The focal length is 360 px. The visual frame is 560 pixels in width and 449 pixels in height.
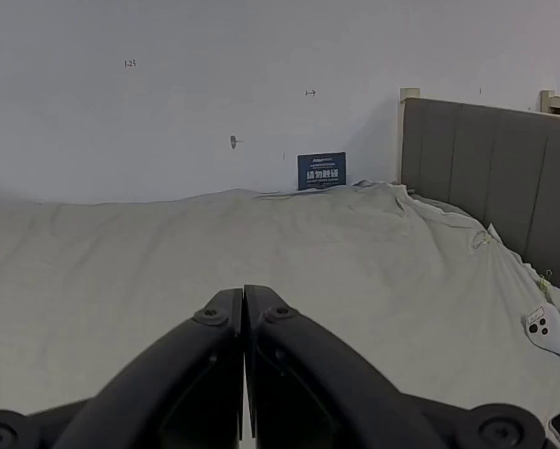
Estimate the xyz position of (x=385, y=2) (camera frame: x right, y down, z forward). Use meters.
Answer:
(0.401, -0.766, 1.070)

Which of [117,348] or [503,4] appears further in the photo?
[503,4]

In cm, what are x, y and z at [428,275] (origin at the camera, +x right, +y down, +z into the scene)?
(28.1, 10.7, 65.2)

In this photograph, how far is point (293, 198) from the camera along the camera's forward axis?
1.134 metres

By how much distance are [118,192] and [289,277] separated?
0.775m

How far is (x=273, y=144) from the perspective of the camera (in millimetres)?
1197

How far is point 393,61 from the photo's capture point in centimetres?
115.8

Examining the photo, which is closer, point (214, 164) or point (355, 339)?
point (355, 339)

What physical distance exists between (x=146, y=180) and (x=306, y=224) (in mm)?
596

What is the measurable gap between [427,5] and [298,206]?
90.4 cm

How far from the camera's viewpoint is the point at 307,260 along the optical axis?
0.752 meters

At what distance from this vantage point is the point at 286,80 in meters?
1.123

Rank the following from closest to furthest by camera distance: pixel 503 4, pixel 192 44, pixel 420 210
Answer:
pixel 420 210, pixel 192 44, pixel 503 4

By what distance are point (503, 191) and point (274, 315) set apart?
773mm

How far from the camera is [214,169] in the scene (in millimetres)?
1195

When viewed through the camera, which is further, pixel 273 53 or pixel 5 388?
pixel 273 53

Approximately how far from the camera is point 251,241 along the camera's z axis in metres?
0.841

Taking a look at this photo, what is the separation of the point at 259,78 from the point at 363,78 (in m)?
0.375

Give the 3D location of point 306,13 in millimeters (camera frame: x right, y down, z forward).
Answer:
(102, -695, 1046)

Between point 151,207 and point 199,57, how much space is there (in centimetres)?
51.2

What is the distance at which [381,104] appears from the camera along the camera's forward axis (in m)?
1.209

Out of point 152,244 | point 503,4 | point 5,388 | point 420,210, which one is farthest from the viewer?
point 503,4

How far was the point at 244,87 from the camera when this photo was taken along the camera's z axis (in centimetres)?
110.8
